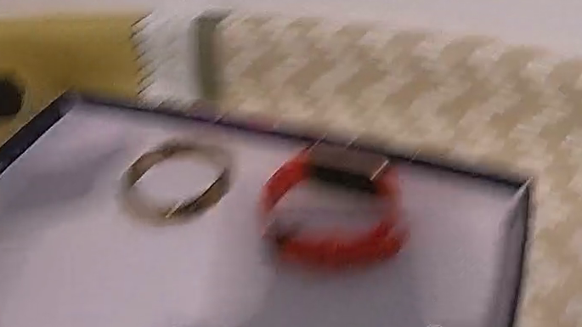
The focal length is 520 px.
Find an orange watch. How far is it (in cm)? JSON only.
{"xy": [346, 167], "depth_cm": 25.7}
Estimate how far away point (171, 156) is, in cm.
30.4
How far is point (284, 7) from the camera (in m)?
0.345
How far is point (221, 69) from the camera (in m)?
0.365
